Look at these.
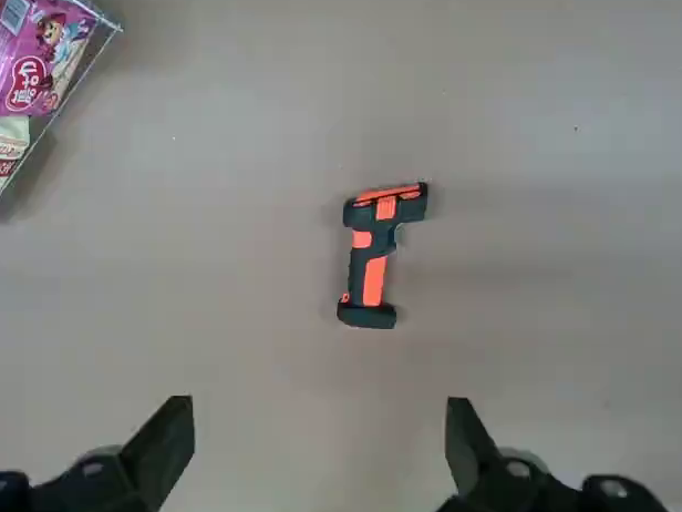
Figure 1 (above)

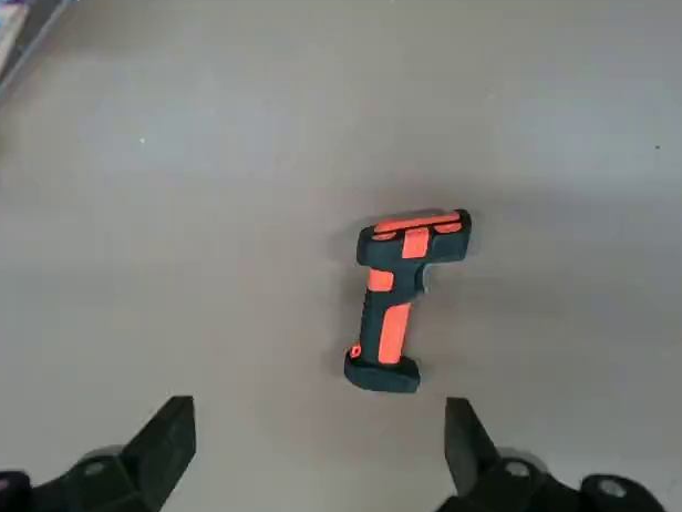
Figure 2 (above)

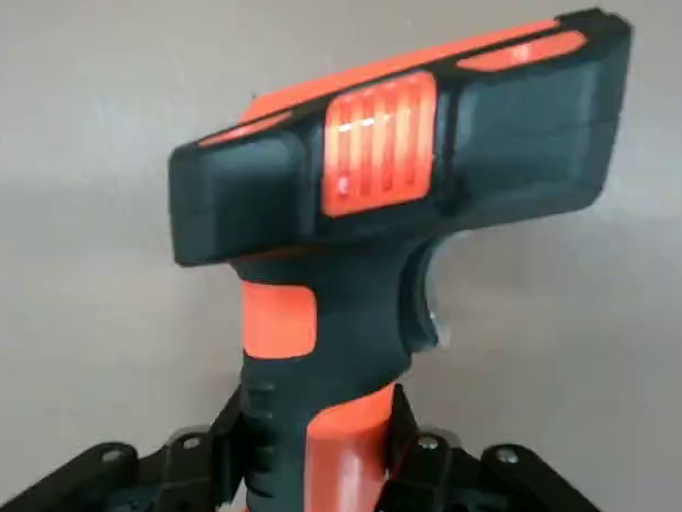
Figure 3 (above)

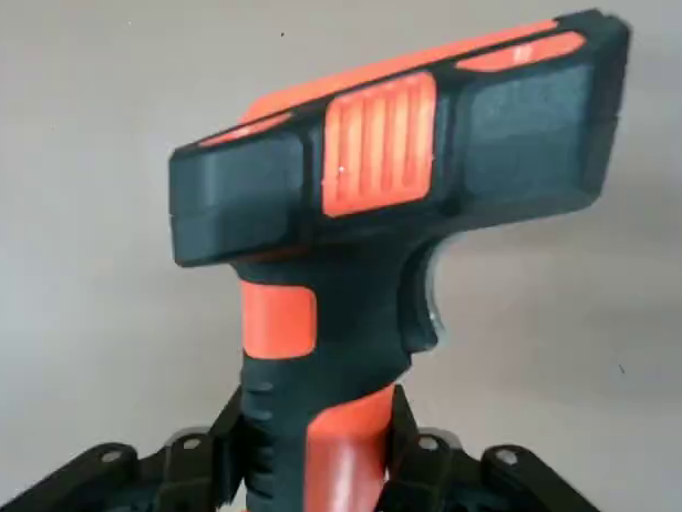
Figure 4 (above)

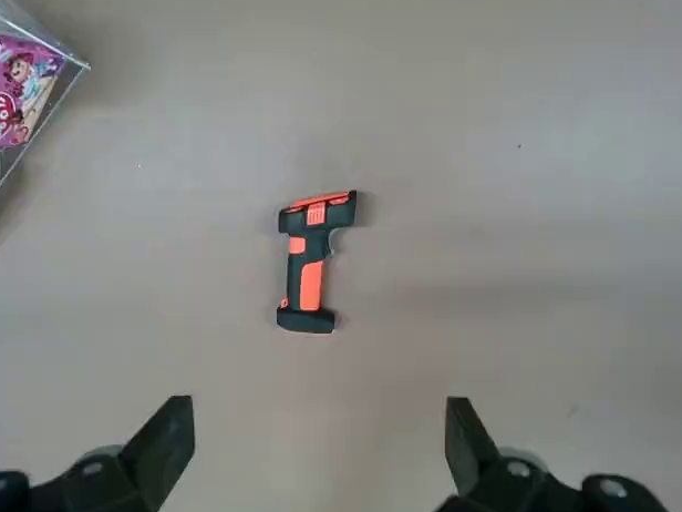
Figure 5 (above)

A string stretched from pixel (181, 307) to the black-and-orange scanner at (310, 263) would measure 21 centimetres.
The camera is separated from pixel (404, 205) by 59 centimetres.
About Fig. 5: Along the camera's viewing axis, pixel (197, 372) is 62 centimetres out.
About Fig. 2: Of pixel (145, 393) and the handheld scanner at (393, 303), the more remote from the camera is pixel (145, 393).
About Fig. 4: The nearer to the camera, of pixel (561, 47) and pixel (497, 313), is pixel (561, 47).
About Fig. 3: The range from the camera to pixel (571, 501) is 8 centimetres.
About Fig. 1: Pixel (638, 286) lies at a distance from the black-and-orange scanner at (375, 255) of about 37 centimetres.
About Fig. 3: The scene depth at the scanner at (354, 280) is 10 centimetres.
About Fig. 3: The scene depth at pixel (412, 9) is 16 centimetres.
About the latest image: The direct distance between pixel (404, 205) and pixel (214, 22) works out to 34 centimetres.
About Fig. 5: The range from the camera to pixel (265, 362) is 62 centimetres.
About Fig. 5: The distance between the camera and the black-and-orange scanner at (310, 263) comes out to 55 centimetres.
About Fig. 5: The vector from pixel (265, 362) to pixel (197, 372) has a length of 10 centimetres.
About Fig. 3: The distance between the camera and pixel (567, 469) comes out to 19 centimetres.
